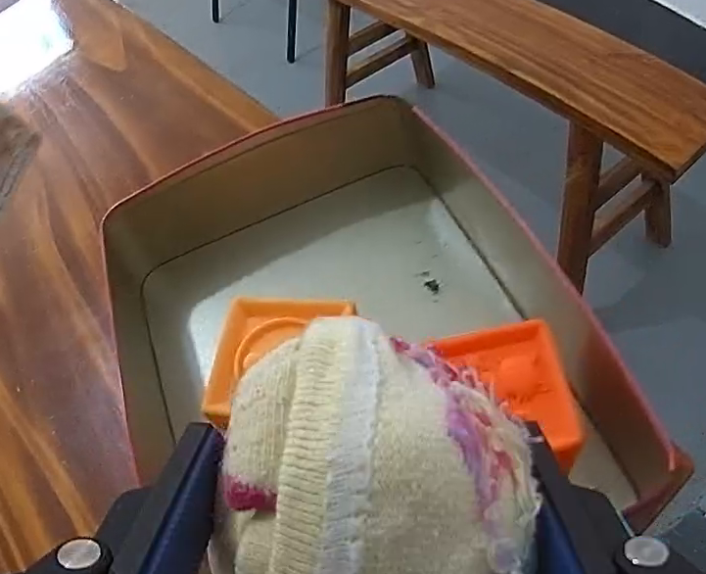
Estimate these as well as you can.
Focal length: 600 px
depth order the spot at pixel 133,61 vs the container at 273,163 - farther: The spot at pixel 133,61.
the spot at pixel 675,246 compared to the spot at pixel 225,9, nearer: The spot at pixel 675,246.
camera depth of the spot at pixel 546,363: 21.0 centimetres.
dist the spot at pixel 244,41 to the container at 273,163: 182.4 centimetres.
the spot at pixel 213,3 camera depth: 205.9 centimetres.
